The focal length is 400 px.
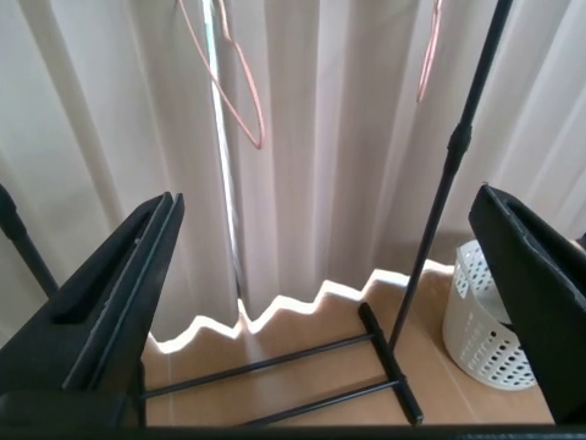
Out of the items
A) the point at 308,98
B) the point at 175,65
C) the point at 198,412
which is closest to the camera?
the point at 175,65

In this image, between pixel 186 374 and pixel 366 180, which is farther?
pixel 186 374

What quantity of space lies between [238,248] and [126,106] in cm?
47.9

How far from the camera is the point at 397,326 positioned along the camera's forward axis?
1134mm

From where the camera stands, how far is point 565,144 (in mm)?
1207

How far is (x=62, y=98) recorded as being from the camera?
2.394 ft

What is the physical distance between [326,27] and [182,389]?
1.067m

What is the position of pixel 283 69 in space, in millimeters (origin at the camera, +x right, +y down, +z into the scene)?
(-18, -309, 819)

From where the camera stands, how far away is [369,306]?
1419mm

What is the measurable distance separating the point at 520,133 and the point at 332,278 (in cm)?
74.5

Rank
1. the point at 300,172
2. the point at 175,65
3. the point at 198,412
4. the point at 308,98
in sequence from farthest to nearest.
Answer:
the point at 198,412
the point at 300,172
the point at 308,98
the point at 175,65

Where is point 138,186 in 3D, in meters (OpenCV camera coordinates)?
(-0.346, -0.075, 0.900)

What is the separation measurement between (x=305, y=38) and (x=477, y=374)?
1.065m

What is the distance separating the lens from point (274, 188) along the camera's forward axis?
1.055 meters

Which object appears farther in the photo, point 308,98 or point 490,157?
point 490,157

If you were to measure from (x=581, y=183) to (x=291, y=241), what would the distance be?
105.6cm

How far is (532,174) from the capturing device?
4.159 feet

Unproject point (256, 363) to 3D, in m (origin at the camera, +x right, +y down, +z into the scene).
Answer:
(-0.113, 0.452, 1.260)

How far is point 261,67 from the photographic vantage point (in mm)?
803

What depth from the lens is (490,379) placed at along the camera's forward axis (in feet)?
3.848

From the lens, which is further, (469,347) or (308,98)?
(469,347)

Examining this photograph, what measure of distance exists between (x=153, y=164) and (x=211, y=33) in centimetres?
32.0

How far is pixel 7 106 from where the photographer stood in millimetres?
714
